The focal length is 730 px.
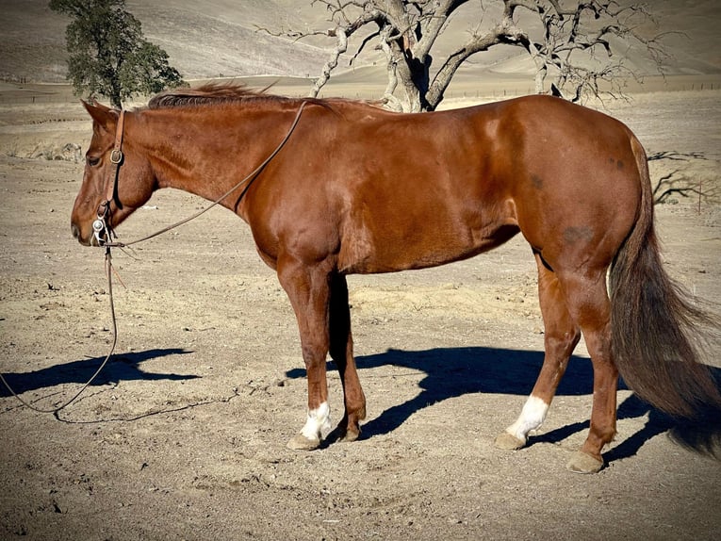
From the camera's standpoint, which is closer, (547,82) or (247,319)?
(247,319)

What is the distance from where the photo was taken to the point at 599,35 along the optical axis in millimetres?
18855

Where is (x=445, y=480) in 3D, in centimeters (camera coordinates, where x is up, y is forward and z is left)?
(-134, 468, -54)

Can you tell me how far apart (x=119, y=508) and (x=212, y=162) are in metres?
2.46

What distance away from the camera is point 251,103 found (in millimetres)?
5469

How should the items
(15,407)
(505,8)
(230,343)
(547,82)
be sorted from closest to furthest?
(15,407) < (230,343) < (505,8) < (547,82)

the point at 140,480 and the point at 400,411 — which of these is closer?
the point at 140,480

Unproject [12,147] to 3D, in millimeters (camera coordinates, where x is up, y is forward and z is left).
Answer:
(4883, 29009, 13807)

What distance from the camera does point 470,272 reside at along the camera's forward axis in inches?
438

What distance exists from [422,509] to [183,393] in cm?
287

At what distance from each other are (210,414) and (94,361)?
192 cm

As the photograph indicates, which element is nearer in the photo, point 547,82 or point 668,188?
point 668,188

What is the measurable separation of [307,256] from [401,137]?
1060mm

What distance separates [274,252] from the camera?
5.15 meters

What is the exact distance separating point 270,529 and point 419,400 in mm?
2489

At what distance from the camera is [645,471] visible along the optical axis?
15.7ft

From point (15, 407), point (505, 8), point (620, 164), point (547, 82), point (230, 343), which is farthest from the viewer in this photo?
point (547, 82)

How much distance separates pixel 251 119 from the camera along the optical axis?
5.38 metres

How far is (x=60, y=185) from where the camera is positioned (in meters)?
19.1

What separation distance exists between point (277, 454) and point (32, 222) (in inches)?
448

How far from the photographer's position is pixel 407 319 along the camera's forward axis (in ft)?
29.1

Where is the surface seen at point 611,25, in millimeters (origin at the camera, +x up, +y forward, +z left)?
(6450, 19261, -6612)

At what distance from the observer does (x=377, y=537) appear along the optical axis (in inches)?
155
